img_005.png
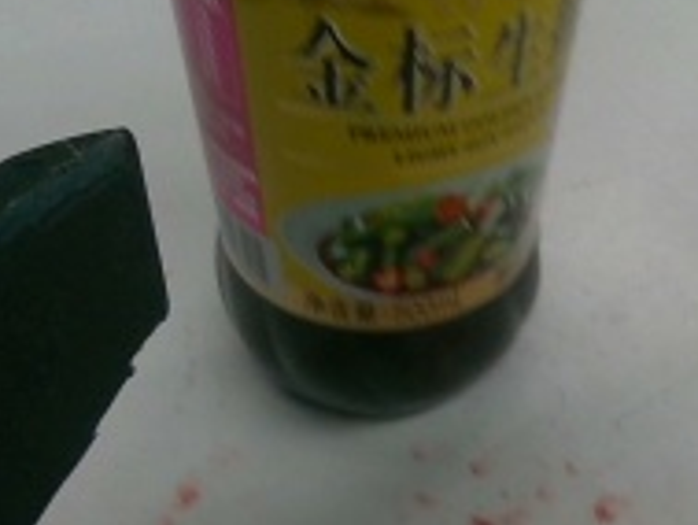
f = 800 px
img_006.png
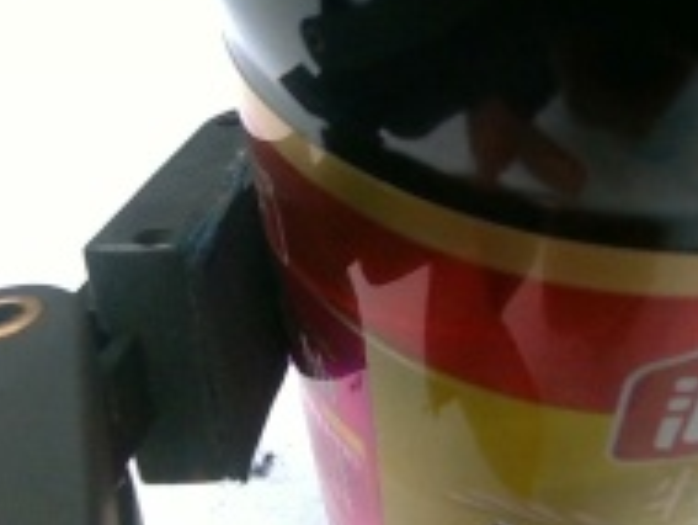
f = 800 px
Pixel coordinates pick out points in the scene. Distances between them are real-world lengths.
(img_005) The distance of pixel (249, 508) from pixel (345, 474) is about 0.9 inches.
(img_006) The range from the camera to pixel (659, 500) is 2.9 inches.
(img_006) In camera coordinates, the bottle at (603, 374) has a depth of 2.4 inches.
